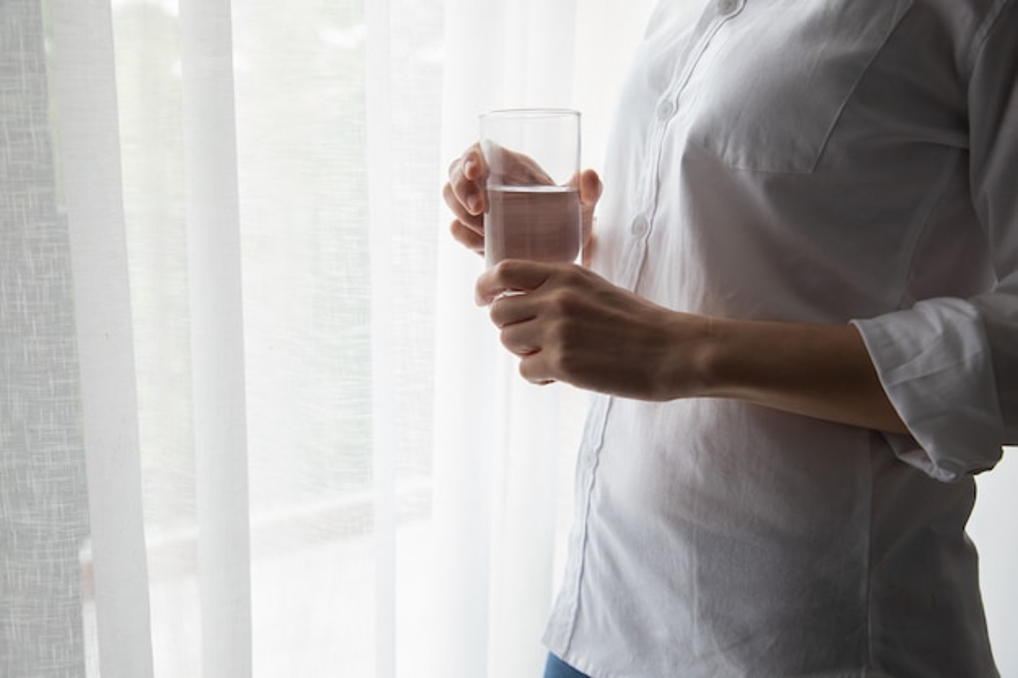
In this image, the depth of the clear drinking glass @ 532,184 is roughly 36.8 in.
Between the clear drinking glass @ 532,184 and the spot at pixel 970,259, the distance is 11.1 in.
From where the picture was taken, the spot at pixel 968,342 is about 32.8 in away.
The range offset of the spot at pixel 326,33 beyond the spot at pixel 970,259 is 6.5 in.
